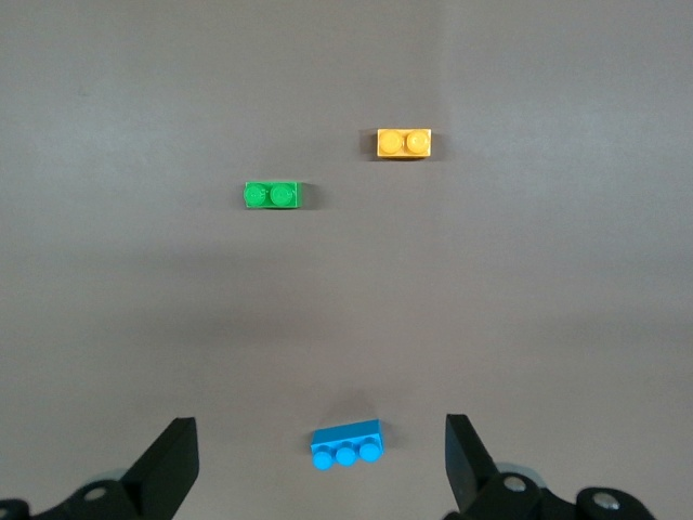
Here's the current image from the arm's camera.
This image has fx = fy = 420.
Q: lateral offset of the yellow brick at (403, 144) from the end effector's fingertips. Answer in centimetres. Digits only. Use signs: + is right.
7.2
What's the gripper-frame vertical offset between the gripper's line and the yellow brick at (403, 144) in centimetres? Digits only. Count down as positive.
-17.4
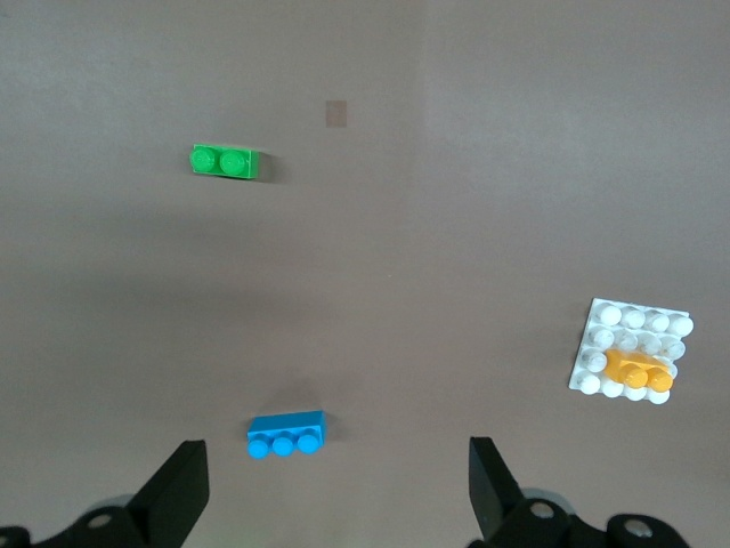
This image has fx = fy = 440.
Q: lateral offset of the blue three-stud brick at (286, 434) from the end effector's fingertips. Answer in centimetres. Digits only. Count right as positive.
-9.4
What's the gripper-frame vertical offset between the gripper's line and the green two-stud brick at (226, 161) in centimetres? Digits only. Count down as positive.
-15.9
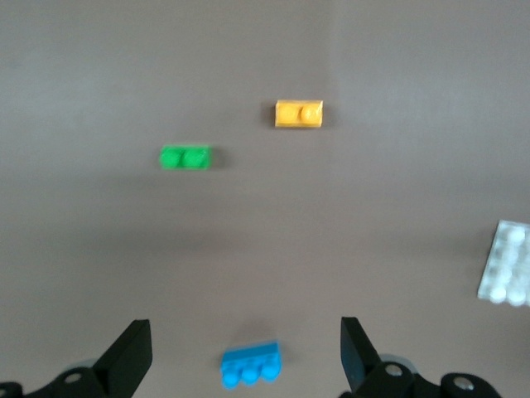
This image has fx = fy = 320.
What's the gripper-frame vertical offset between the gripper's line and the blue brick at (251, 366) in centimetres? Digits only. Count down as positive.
22.5
